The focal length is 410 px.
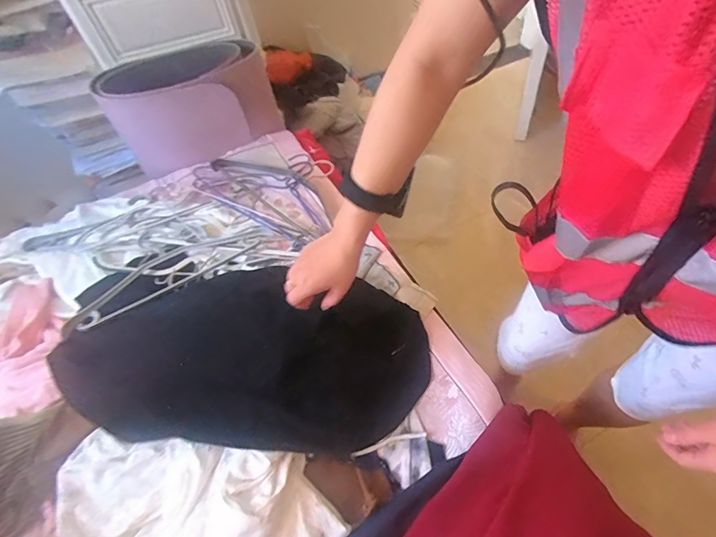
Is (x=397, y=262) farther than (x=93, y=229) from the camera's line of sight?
No

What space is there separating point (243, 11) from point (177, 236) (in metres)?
0.581

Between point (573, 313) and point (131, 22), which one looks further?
point (131, 22)

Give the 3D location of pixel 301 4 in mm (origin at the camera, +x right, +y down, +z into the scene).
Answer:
(-178, -861, 1369)

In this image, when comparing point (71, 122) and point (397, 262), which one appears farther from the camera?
point (71, 122)

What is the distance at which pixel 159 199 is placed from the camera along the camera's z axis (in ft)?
3.269

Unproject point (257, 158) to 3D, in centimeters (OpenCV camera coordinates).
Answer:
(-24.6, -27.5, 105.8)

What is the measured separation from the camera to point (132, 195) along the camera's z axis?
1.032 m

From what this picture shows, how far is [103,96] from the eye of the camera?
93.7 cm

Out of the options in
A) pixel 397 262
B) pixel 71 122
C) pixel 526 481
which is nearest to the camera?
pixel 526 481

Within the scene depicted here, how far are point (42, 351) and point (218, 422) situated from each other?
381mm

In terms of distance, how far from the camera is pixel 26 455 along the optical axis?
2.142ft

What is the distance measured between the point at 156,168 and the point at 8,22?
1.345 feet

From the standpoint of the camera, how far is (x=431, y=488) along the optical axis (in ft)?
1.770

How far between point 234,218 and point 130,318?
0.306 meters

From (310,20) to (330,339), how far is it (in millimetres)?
1263

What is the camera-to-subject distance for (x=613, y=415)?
31.07 inches

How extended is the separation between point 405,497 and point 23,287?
804 mm

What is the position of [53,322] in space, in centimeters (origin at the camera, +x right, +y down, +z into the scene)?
(-56.4, 10.2, 81.8)

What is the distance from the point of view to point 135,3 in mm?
932

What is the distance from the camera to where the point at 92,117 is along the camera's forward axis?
1178mm

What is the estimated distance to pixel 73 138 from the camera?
121.5 cm

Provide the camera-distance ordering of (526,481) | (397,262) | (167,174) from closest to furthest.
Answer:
(526,481), (397,262), (167,174)
